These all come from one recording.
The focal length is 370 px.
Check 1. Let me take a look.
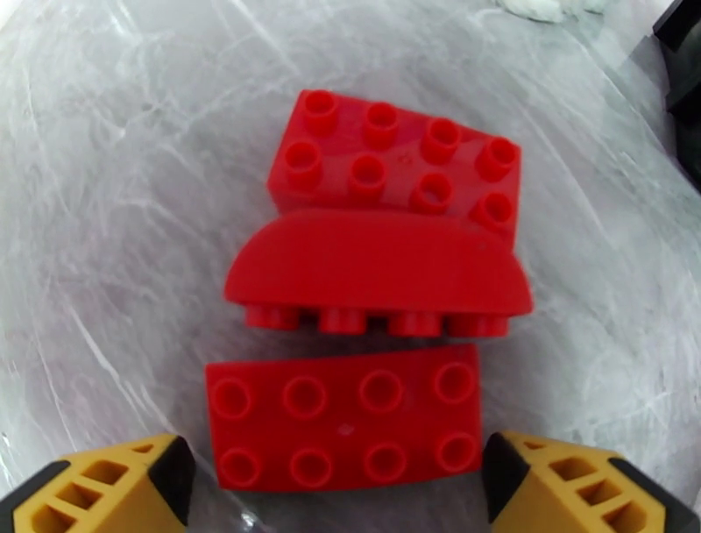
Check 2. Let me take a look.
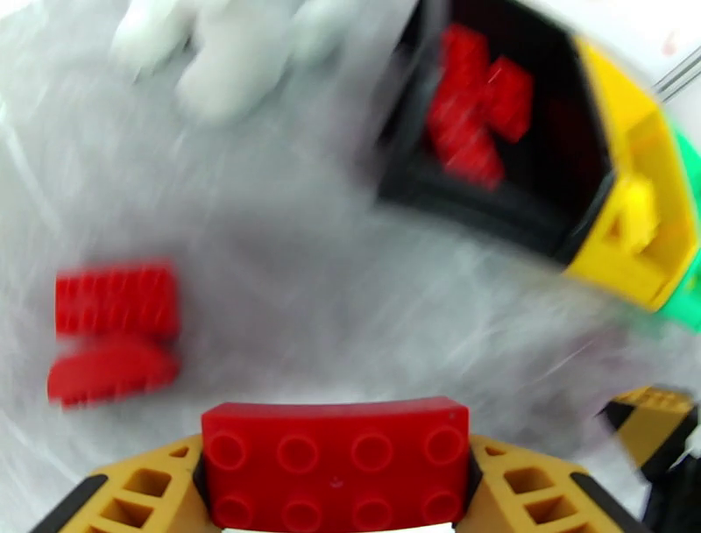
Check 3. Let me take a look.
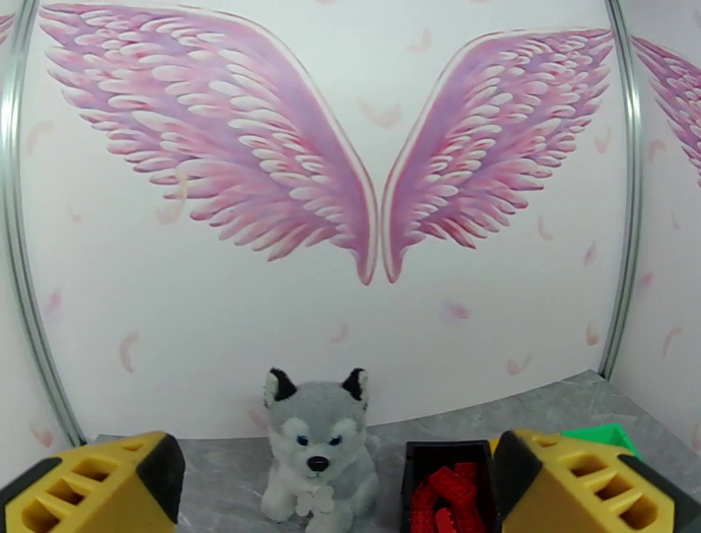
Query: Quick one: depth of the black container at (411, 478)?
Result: 40.1 centimetres.
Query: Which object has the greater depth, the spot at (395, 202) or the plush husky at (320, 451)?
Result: The spot at (395, 202).
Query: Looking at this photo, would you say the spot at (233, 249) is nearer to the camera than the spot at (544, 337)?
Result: Yes.
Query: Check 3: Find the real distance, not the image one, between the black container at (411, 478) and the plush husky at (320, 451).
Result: 14.6 centimetres.
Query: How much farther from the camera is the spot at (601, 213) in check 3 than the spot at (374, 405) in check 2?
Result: 52.4 centimetres.
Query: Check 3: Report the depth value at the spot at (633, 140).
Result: 55.9 centimetres.
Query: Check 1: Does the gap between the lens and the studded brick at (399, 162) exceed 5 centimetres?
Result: Yes.
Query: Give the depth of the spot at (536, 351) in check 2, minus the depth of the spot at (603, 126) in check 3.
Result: -35.6 centimetres.
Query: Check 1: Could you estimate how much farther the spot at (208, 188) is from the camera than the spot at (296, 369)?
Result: 3.1 centimetres.
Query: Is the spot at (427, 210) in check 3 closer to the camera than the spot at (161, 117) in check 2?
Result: No.
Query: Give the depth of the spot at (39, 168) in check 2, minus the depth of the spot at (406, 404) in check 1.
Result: 8.7 centimetres.
